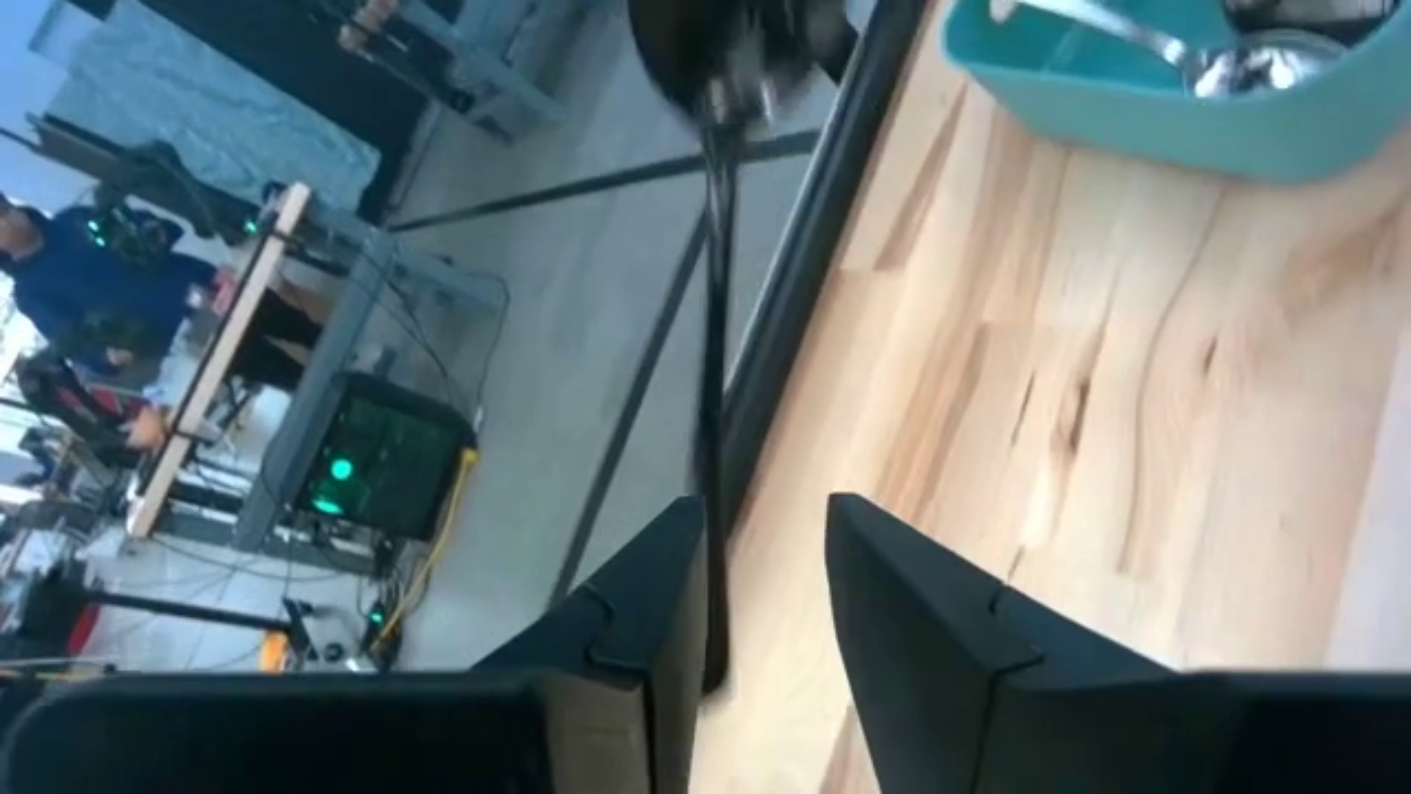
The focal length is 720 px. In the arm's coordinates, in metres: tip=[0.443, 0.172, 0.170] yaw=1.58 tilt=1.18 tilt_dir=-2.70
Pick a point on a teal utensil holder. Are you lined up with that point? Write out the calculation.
Teal utensil holder: at (1085, 87)
Where the gripper would land if lowered straight down: (1168, 718)
Error right in the picture: about 0.063 m (measured parallel to the ground, though from here the point appears left of the landing spot)
Error up in the picture: about 0.172 m
Picture right, in the arm's axes = (cos(yaw), sin(yaw)) = (cos(1.58), sin(1.58)) = (-0.009, 1.000)
Picture up, in the arm's axes = (-sin(yaw), cos(yaw)) = (-1.000, -0.009)
Move = error right * picture right + error up * picture up = 0.063 * (-0.009, 1.000) + 0.172 * (-1.000, -0.009) = (-0.173, 0.061) m
Target = tip + move = (0.443, 0.172) + (-0.173, 0.061) = (0.270, 0.233) m
Distance to move = sqrt((-0.173)^2 + 0.061^2) = 0.183 m
Lined up (within 0.02 m)? 0.183 >= 0.02, so no
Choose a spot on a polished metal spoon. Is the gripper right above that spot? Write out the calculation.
Polished metal spoon: at (1271, 58)
Where the gripper would land if lowered straight down: (1168, 718)
Error right in the picture: about 0.109 m
Error up in the picture: about 0.174 m
Picture right, in the arm's axes = (cos(yaw), sin(yaw)) = (cos(1.58), sin(1.58)) = (-0.009, 1.000)
Picture up, in the arm's axes = (-sin(yaw), cos(yaw)) = (-1.000, -0.009)
Move = error right * picture right + error up * picture up = 0.109 * (-0.009, 1.000) + 0.174 * (-1.000, -0.009) = (-0.175, 0.107) m
Target = tip + move = (0.443, 0.172) + (-0.175, 0.107) = (0.268, 0.279) m
Distance to move = sqrt((-0.175)^2 + 0.107^2) = 0.205 m
Lined up (within 0.02 m)? 0.205 >= 0.02, so no
